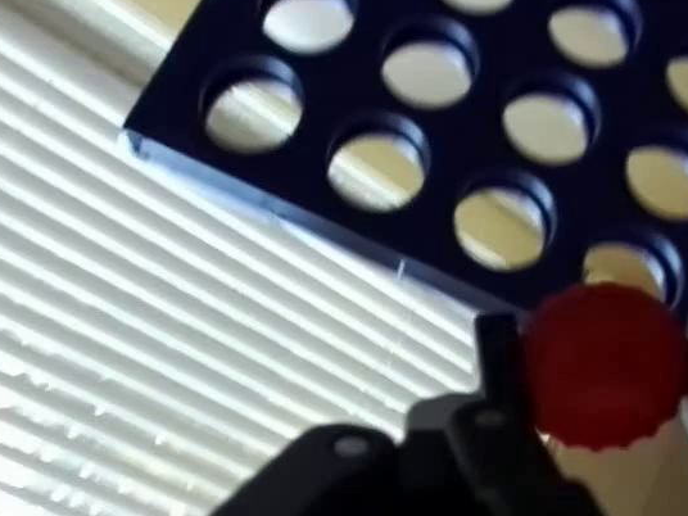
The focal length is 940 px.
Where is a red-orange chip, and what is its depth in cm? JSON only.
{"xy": [607, 349], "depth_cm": 15.2}
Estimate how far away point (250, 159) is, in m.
0.225
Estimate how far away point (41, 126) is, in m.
0.665
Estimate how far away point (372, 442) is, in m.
0.119
